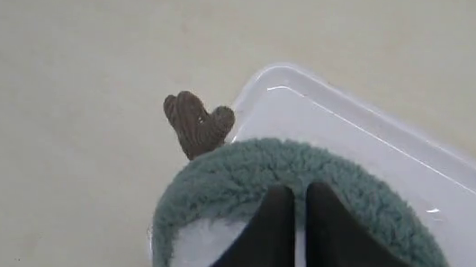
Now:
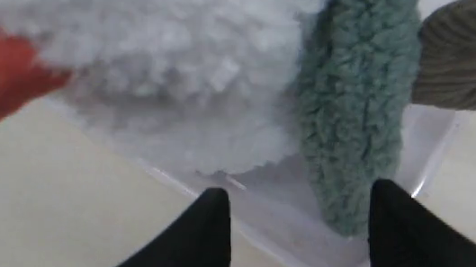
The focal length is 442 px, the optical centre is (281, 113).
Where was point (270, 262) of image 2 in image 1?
out of view
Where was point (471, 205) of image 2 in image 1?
out of view
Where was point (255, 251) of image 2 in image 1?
out of view
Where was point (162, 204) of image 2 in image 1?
out of view
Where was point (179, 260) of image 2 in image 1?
on the gripper
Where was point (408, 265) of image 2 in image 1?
on the gripper
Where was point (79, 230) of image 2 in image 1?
out of view
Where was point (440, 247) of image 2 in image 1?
on the gripper
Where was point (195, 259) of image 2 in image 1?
on the gripper
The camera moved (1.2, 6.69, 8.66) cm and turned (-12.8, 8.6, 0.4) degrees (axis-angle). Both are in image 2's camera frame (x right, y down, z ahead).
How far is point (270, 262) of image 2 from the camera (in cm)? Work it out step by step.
Match in image 1: out of view, so can't triangulate
Depth ≈ 24.2 cm
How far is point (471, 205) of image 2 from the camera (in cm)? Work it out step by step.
Match in image 1: out of view, so can't triangulate
Depth ≈ 23.8 cm
